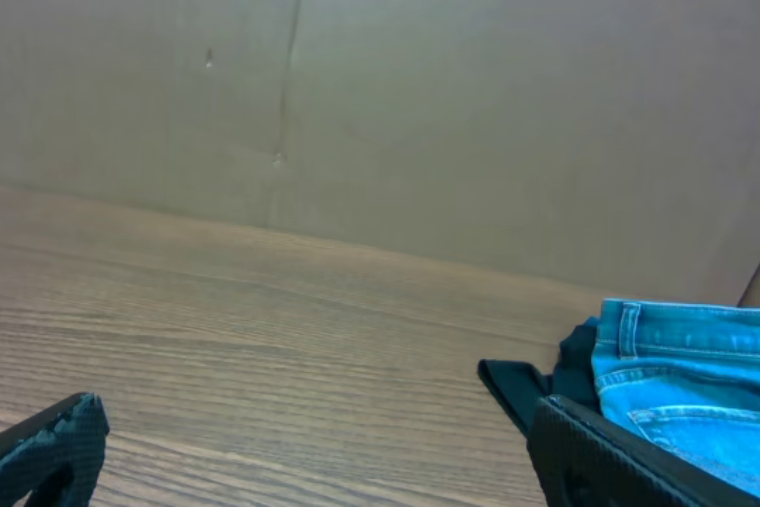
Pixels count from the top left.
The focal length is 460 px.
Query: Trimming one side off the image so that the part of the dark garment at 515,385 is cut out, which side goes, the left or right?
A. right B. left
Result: A.
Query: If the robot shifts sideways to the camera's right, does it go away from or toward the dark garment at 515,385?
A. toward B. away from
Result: A.
